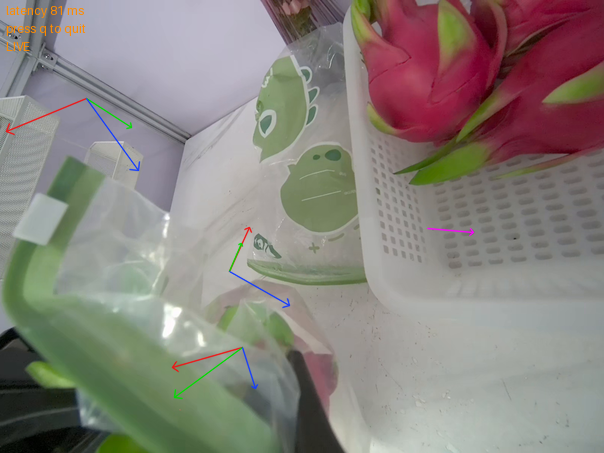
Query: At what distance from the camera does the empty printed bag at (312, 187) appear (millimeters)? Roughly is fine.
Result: 300 millimetres
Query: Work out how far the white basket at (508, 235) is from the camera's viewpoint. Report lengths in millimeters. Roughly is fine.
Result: 256 millimetres
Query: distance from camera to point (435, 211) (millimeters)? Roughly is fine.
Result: 297 millimetres
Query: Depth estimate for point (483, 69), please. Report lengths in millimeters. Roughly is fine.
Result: 223 millimetres
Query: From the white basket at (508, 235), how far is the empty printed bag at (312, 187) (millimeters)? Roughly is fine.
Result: 192 millimetres
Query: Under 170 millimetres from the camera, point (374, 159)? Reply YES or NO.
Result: NO
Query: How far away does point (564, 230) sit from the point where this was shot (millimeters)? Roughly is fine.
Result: 236 millimetres
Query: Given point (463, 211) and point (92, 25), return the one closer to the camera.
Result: point (463, 211)
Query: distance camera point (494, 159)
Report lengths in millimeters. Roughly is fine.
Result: 237 millimetres
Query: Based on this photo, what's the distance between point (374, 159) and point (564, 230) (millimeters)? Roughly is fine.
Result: 164 millimetres
